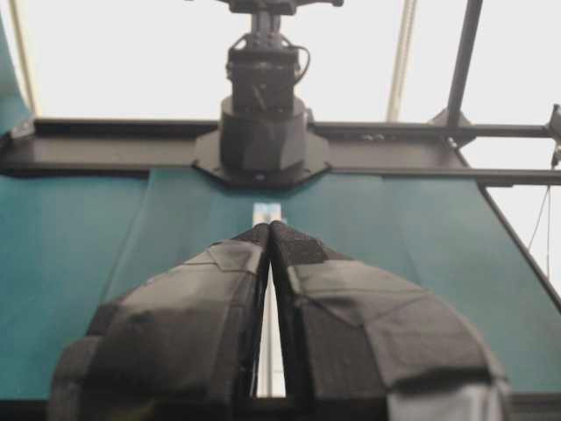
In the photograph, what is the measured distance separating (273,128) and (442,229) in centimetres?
24.8

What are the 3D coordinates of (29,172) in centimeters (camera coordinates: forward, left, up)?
(76.0, 32.9, 4.7)

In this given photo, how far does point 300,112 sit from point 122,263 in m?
0.313

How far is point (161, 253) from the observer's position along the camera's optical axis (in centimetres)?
60.7

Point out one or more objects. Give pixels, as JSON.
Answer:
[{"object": "rail", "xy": [266, 211]}]

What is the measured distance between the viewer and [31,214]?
2.273 ft

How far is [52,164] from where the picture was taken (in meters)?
0.765

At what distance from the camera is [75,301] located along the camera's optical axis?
1.832ft

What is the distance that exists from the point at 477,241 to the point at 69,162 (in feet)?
1.791

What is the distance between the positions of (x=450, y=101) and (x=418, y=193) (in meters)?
0.236

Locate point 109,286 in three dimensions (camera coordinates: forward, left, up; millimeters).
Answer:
(567, 164, -81)

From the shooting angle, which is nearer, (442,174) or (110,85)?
(442,174)

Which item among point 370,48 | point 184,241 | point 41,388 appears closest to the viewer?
point 41,388

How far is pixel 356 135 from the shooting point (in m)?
0.915

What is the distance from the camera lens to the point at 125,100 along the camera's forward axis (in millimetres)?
1410

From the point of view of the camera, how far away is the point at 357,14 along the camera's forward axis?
4.350 feet

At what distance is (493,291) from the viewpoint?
59.2 centimetres
